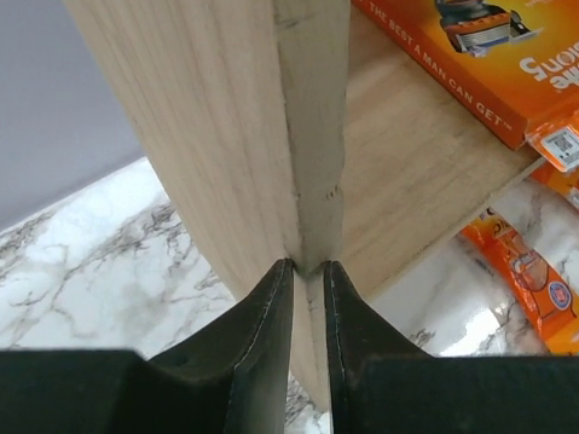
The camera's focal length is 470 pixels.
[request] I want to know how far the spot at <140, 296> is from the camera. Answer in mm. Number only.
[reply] 449
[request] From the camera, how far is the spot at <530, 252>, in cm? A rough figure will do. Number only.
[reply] 41
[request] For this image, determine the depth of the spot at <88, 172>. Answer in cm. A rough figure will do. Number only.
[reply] 51
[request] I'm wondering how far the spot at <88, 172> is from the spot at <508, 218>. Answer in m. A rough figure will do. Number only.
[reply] 0.44
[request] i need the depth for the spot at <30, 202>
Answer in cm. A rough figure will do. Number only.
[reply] 50
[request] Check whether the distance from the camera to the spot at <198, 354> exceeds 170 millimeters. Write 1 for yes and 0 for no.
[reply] 0
